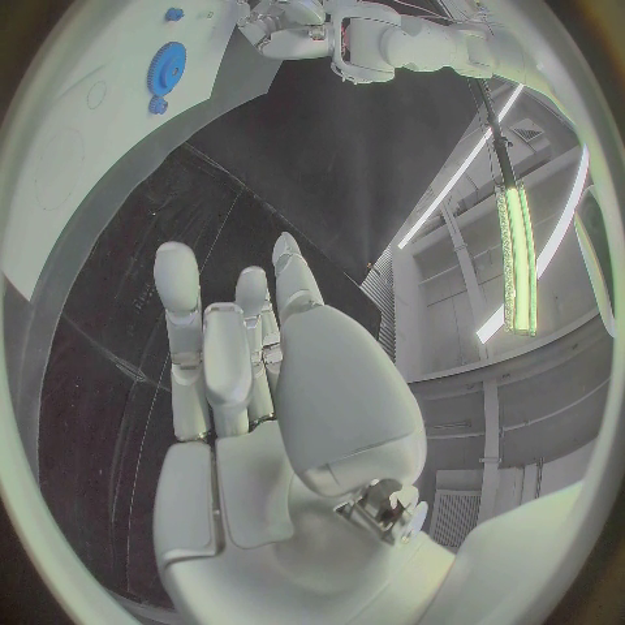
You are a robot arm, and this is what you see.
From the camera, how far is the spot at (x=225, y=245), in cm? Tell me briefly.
Along the camera's viewing axis, the spot at (x=225, y=245) is 71.5 cm out.
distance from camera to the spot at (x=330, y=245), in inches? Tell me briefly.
From the lens, the spot at (x=330, y=245) is about 41.2 in away.
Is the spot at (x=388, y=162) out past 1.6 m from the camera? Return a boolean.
false
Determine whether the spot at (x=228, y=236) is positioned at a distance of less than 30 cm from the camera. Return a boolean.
false
